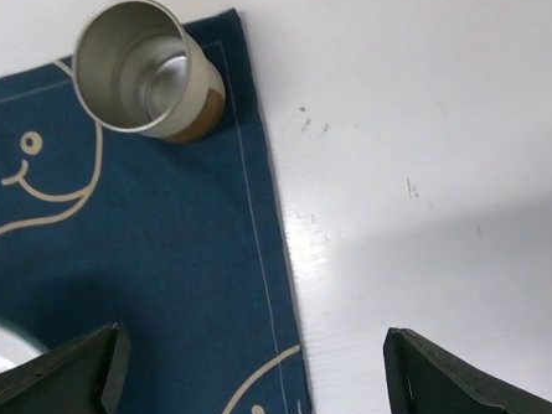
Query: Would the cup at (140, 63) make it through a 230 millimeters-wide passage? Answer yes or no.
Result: yes
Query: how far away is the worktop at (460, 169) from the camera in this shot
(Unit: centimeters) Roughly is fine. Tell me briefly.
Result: The z-distance from the camera to the worktop at (460, 169) is 33 centimeters.
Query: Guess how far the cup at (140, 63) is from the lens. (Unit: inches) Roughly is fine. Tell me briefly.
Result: Along the camera's viewing axis, the cup at (140, 63) is 13 inches out.
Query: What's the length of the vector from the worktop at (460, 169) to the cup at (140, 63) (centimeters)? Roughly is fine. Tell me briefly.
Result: The straight-line distance between the worktop at (460, 169) and the cup at (140, 63) is 23 centimeters.
